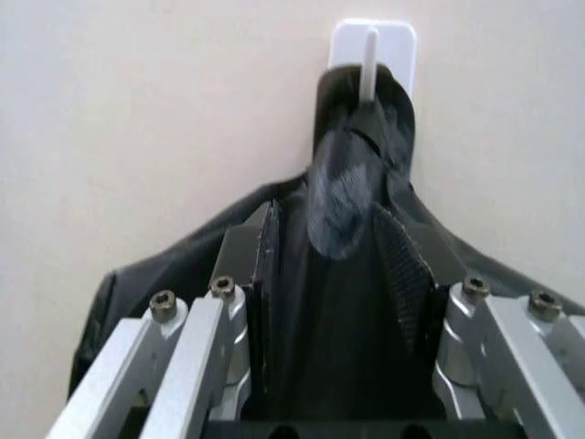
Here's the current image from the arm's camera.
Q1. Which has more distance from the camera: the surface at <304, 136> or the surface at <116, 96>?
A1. The surface at <116, 96>.

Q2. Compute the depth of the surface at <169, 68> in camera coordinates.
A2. Approximately 22 cm.

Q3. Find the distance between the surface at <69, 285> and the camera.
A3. Approximately 22 cm.

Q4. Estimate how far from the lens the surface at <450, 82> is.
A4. Approximately 18 cm.

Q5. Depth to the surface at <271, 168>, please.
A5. Approximately 20 cm.

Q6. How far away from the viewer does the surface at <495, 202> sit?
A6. Approximately 16 cm.

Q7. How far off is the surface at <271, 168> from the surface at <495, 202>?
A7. Approximately 13 cm.

